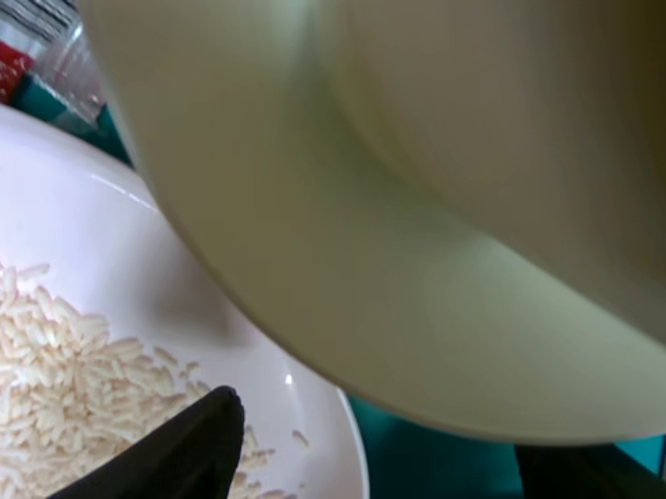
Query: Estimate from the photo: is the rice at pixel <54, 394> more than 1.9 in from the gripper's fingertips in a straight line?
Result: yep
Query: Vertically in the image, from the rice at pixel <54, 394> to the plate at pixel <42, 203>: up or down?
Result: up
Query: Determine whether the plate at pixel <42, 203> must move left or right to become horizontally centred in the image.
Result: right
